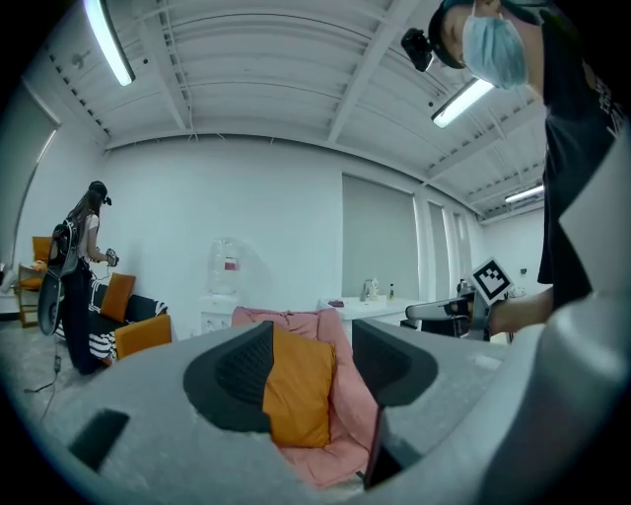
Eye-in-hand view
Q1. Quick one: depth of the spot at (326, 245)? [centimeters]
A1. 165.4 centimeters

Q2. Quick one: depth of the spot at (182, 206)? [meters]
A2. 1.292 meters

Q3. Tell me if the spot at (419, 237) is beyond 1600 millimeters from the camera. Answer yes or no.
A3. Yes

